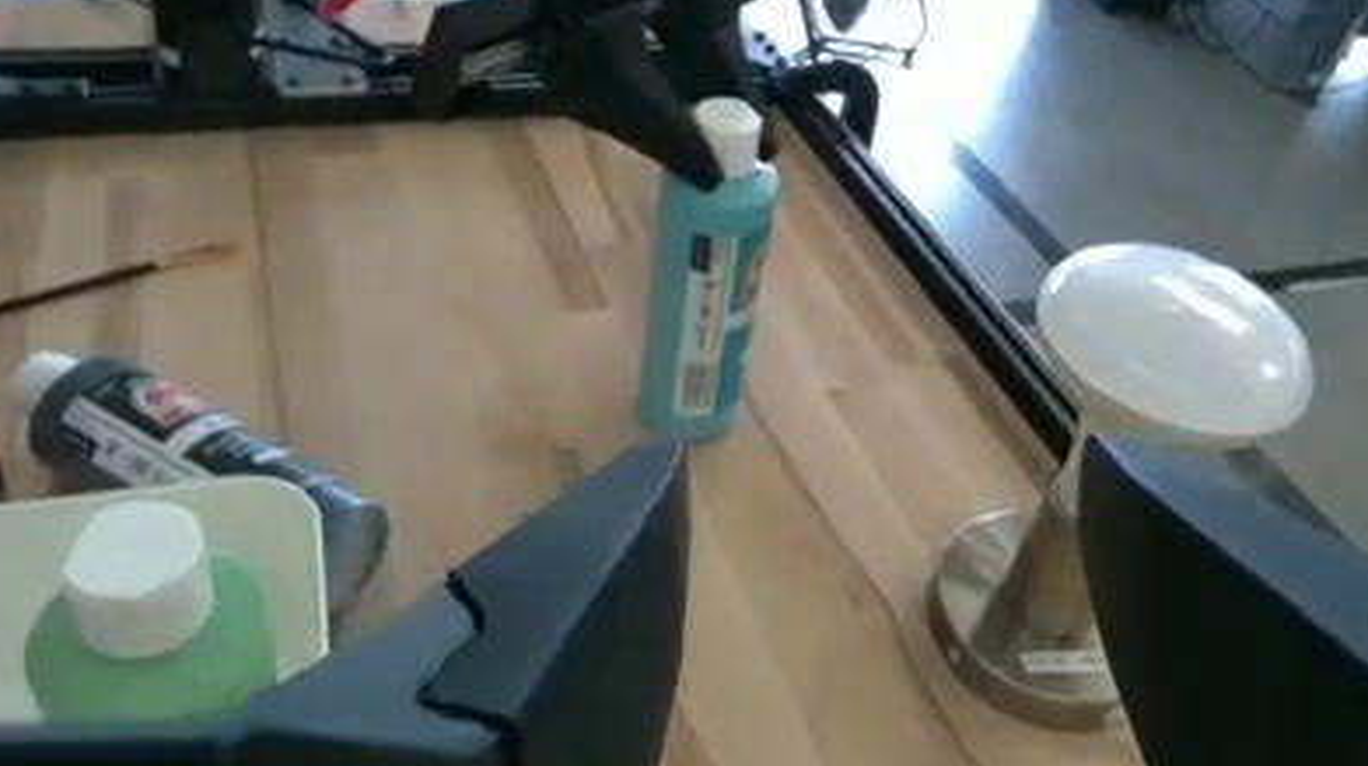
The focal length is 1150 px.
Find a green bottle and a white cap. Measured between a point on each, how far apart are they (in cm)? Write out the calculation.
Green bottle: pixel (152, 645), depth ≈ 24.2 cm
White cap: pixel (134, 571), depth ≈ 23.7 cm
Difference across the image ≈ 1.7 cm
Depth difference = 24.2 − 23.7 = 0.5 cm
Distance = √(difference across the image² + depth difference²) = √(1.7² + 0.5²) = 1.8 cm
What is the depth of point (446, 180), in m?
0.674
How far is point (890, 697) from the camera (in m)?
0.443
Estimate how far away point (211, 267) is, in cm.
57.2
